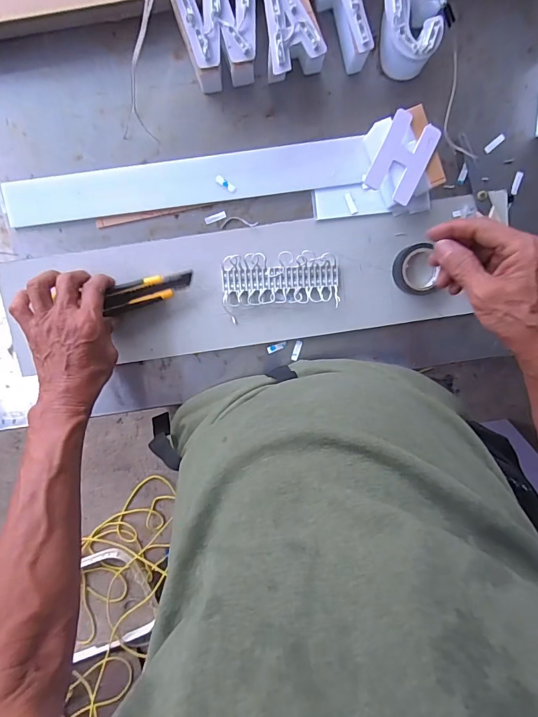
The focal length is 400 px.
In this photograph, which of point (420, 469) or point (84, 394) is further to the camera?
point (84, 394)

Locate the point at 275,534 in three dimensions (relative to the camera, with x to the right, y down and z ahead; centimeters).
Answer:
(0.4, 11.4, 26.2)

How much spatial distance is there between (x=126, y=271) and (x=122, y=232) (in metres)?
0.048

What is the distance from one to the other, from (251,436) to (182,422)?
212mm

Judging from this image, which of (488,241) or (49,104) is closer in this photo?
(488,241)

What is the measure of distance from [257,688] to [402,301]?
420mm

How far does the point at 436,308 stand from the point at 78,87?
1.593 ft

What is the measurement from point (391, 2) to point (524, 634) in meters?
0.526

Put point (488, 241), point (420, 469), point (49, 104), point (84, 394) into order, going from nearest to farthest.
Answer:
point (420, 469) < point (488, 241) < point (84, 394) < point (49, 104)

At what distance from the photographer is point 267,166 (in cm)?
45.8

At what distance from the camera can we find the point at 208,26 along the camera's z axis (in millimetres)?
401

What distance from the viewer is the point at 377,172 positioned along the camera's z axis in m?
0.429

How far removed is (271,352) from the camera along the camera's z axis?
1.652ft

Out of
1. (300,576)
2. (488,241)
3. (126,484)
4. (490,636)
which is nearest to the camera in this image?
(490,636)

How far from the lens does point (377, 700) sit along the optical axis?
6.29 inches

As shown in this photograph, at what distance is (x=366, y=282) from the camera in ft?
1.610

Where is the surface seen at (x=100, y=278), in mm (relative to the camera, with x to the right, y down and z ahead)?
(-181, -86, 433)

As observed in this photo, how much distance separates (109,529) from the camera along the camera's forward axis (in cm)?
134.8

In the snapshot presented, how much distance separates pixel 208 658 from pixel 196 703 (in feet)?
0.062

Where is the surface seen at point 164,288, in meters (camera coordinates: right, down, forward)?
(-0.121, -0.081, 0.467)

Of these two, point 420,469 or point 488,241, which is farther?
point 488,241

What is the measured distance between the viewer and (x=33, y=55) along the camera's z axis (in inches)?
17.50

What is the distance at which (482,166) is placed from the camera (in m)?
0.470
